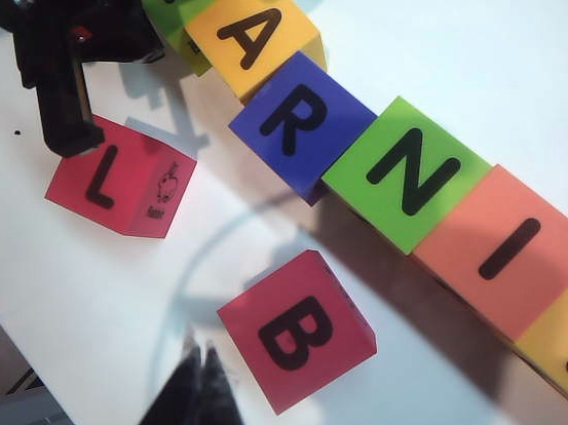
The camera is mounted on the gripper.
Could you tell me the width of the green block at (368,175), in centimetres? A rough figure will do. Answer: 5 cm
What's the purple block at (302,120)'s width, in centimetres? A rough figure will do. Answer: 5 cm
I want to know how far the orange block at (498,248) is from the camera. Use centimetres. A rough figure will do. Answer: 19 cm
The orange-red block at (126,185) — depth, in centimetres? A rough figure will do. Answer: 23 cm
